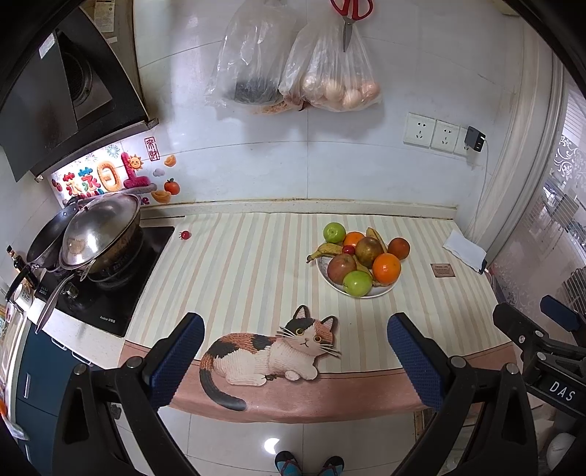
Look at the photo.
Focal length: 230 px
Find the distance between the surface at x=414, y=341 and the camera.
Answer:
That's 81mm.
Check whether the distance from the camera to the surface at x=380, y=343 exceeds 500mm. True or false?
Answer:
false
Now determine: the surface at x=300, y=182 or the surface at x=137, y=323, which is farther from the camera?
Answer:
The surface at x=300, y=182 is further.
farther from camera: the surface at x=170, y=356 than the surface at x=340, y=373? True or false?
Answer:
false
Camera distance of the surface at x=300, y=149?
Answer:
Roughly 548mm.
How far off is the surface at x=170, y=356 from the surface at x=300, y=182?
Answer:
Looks like 602mm.
